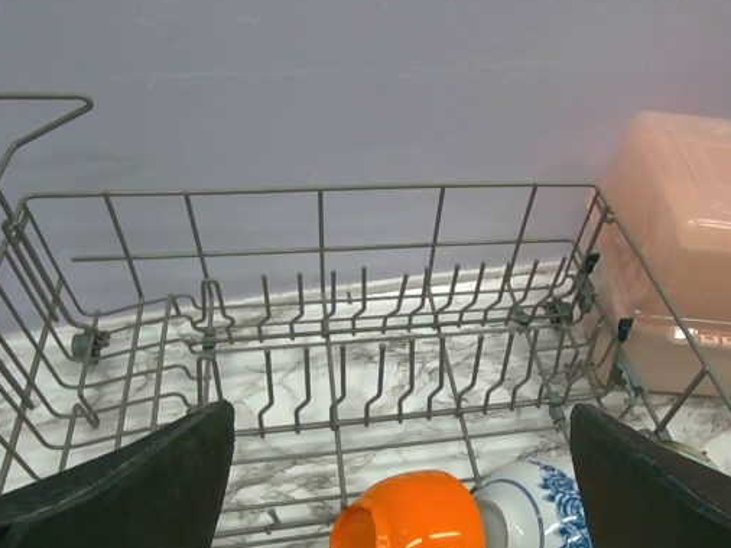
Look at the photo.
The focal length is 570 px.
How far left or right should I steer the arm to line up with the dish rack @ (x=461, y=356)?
44 millimetres to the right
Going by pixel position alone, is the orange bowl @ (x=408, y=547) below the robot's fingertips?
Yes
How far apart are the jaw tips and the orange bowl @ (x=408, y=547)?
About 199 millimetres
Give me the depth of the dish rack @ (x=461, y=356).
About 596 millimetres
